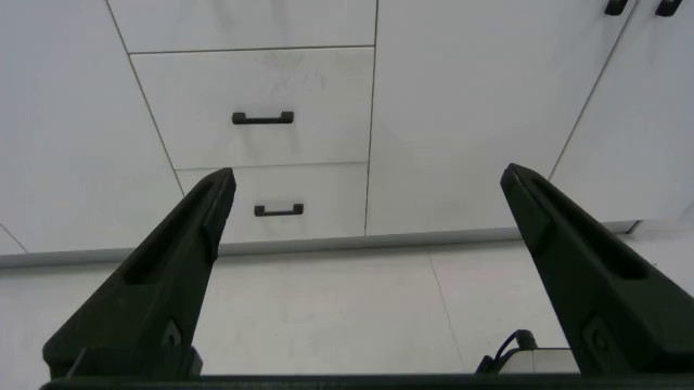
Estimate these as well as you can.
What is the depth separation between pixel column 455, row 26 and pixel column 596, row 190, the farther of the two? Tell me briefly. Close to 25.0 cm.
Let me know the depth of pixel column 328, row 100. Tell me briefly. About 59.9 cm from the camera.
Depth to pixel column 275, row 362, please. Tell me briefly. Estimated at 71.6 cm.
How far from pixel column 328, row 100 is pixel column 99, row 232? Tell me briefly. I'd say 56.1 cm.
